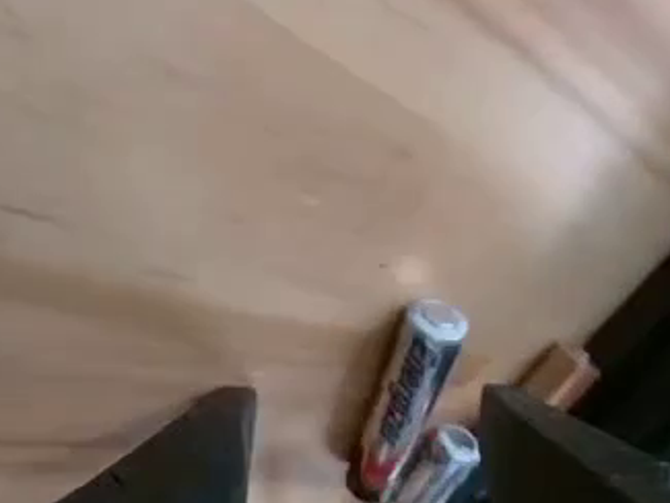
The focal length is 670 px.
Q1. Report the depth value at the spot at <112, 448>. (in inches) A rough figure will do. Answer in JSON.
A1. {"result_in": 4}

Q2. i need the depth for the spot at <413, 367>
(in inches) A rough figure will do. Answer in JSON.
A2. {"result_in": 5}

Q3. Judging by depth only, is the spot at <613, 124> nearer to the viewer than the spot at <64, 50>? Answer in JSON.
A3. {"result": false}

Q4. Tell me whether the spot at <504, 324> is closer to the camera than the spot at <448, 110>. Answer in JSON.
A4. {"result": false}

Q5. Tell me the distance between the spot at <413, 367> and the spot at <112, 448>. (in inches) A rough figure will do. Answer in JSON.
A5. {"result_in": 2}

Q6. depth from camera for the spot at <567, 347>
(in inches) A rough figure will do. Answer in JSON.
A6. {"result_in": 6}

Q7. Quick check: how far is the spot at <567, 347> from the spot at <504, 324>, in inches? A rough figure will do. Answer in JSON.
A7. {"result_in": 1}

